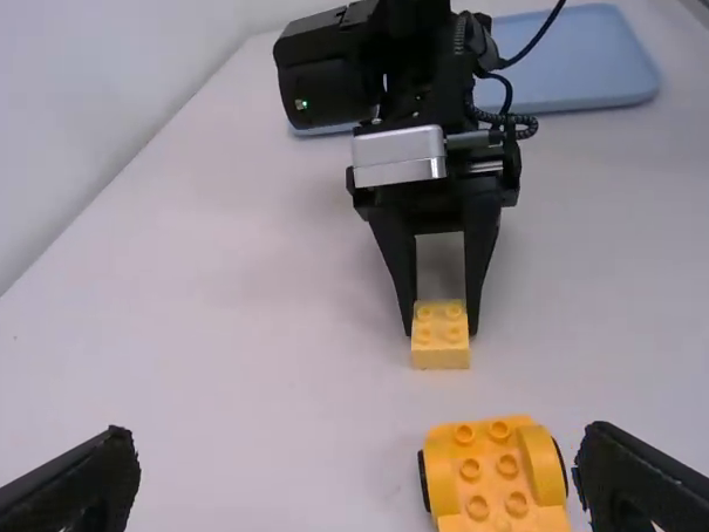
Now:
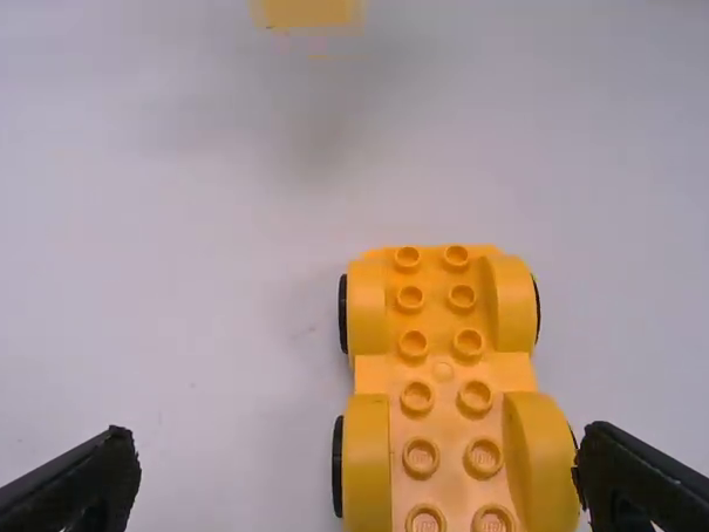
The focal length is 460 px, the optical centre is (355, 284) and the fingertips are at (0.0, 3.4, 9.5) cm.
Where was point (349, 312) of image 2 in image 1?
[429, 481]
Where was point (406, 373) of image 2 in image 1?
[476, 529]
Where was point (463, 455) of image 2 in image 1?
out of view
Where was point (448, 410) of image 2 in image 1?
out of view
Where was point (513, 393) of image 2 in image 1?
out of view
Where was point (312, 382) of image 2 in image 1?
out of view
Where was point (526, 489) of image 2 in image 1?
out of view
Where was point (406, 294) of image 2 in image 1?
[467, 465]
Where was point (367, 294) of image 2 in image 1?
[439, 466]
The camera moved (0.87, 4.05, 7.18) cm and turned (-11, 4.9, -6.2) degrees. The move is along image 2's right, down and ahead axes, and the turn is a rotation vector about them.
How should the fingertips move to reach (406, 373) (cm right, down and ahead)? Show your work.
In image 1: (476, 529)
Lens distortion: small
With the camera's turn undone = (476, 529) rotated by (11, -4.9, 6.2) degrees = (407, 431)
Shift in y = 431 - 373 = 58 px
Pixels from centre = 431 - 284 = 147 px
Depth = (focal length × move down - pixels from centre × move ahead) / shift = (460 × 4.05 - 147 × 7.18) / 58 = (1863 - 1055.46) / 58 = 807.54 / 58 = 13.9 cm
Right of the camera = (x - centre x) × depth / focal length = (406 - 355) × 13.9 / 460 = 1.5 cm
Down from the camera = (y - centre y) × depth / focal length = (373 - 284) × 13.9 / 460 = 2.7 cm
Offset = (right, down, depth) - fingertips = (1.5, 2.7, 13.9) - (0.0, 3.4, 9.5) = (1.5, -0.7, 4.4) cm
Would closing now pinch that exact spot? no
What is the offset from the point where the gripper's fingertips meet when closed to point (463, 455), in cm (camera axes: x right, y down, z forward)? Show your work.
In image 1: out of view, so can't triangulate
Estimated depth ≈ 11.8 cm
Right of the camera = (x - centre x) × depth / focal length = (463 - 355) × 11.8 / 460 = 2.8 cm
Down from the camera = (y - centre y) × depth / focal length = (455 - 284) × 11.8 / 460 = 4.4 cm
Offset = (right, down, depth) - fingertips = (2.8, 4.4, 11.8) - (0.0, 3.4, 9.5) = (2.8, 1.0, 2.3) cm
Would closing now pinch that exact spot? no
